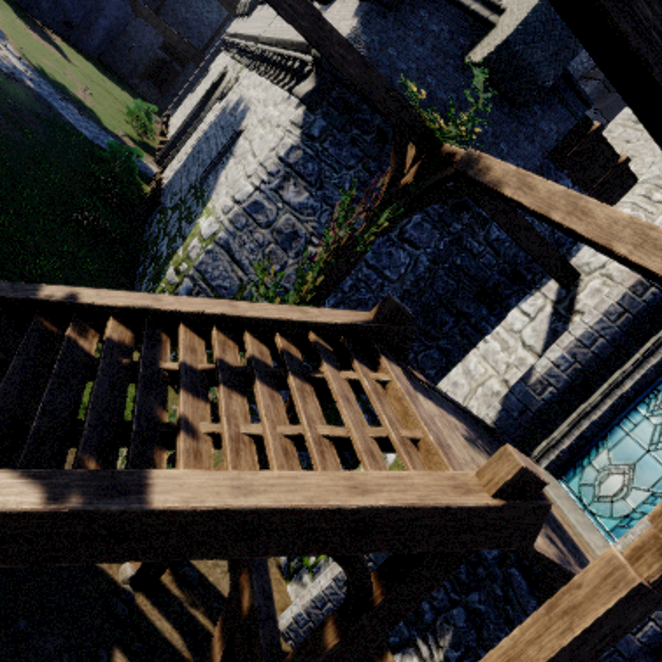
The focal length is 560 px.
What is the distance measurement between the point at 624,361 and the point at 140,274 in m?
13.3

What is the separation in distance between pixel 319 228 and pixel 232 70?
18.0 meters

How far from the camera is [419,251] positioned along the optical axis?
12.7m

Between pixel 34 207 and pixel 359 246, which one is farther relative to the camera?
pixel 34 207

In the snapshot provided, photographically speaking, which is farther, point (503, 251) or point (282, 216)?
point (503, 251)

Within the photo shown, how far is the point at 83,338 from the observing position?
5.90 meters

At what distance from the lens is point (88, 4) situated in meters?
40.7

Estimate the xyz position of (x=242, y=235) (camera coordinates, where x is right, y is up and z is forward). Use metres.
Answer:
(-2.11, 2.30, 13.02)

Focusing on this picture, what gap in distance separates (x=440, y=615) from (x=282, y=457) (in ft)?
16.5

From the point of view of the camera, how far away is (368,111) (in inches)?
472

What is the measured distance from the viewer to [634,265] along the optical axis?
4.48 m

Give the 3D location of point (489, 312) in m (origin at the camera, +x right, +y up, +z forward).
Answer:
(3.89, 0.53, 14.06)

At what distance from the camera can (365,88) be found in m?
7.20

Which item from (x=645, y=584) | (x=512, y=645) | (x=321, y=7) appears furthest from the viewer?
(x=321, y=7)

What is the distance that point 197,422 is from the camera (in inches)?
201

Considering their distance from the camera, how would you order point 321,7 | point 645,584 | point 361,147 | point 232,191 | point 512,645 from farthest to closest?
point 321,7, point 232,191, point 361,147, point 512,645, point 645,584

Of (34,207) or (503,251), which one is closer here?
(503,251)

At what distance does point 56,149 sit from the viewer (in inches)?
807

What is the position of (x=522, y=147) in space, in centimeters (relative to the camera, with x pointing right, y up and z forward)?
(399, 387, 1157)

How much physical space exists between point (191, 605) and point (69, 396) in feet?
17.6

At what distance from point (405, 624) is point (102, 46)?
48.5 metres

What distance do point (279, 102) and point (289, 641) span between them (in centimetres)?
1266

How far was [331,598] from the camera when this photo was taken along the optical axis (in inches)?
374
